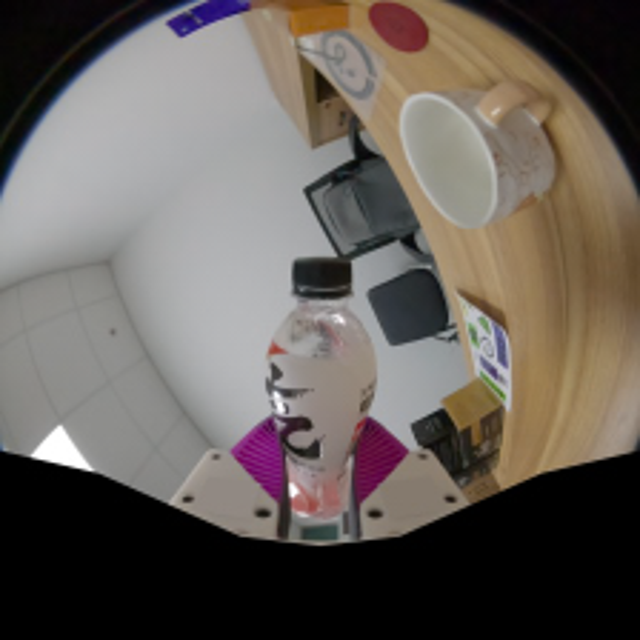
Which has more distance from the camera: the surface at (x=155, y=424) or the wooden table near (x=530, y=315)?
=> Looks like the surface at (x=155, y=424).
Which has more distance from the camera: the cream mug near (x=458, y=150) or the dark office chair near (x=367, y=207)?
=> Looks like the dark office chair.
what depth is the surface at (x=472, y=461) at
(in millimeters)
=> I'd estimate 372 mm.
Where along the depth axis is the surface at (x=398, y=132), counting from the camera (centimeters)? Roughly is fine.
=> About 26 cm.
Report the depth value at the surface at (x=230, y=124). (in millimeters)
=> It's 1021 mm away.
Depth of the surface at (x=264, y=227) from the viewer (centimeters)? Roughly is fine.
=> 145 cm, roughly.
